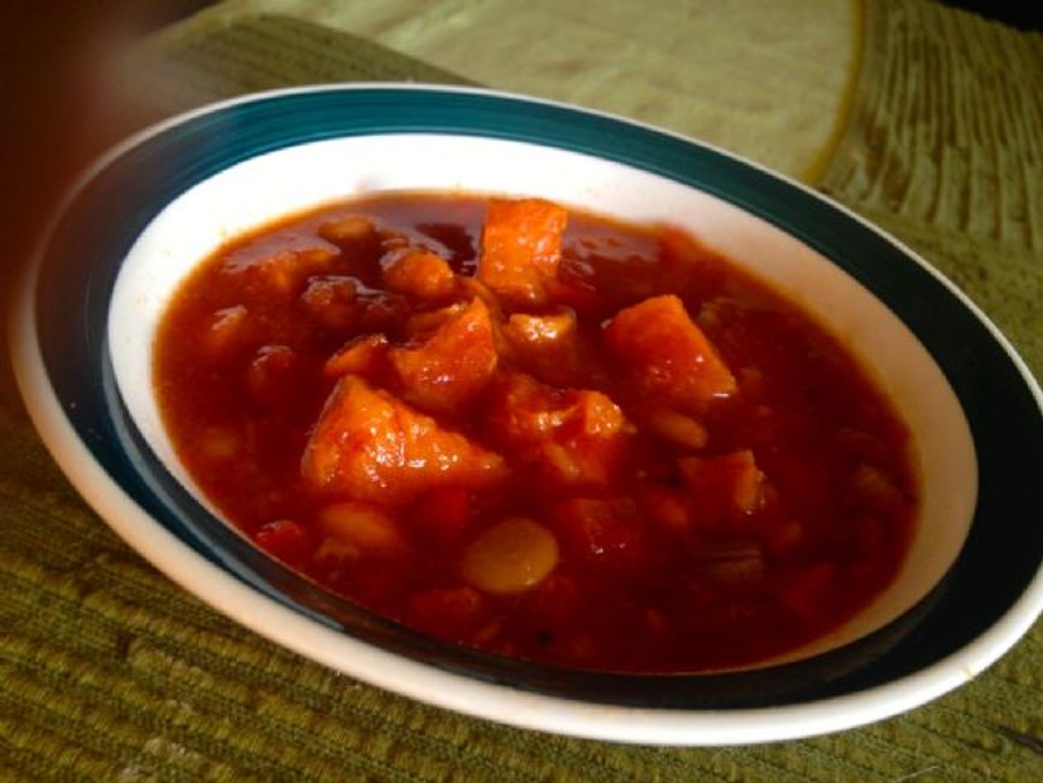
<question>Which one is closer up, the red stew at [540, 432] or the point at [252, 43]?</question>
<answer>the red stew at [540, 432]</answer>
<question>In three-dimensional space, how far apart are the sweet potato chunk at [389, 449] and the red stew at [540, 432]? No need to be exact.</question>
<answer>0.03 metres</answer>
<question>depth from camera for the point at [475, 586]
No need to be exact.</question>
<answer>0.28 metres</answer>
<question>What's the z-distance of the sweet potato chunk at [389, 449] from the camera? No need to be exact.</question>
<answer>0.29 metres</answer>
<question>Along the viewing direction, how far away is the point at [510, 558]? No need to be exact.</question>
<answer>0.28 metres</answer>
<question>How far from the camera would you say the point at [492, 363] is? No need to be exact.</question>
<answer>0.31 metres</answer>
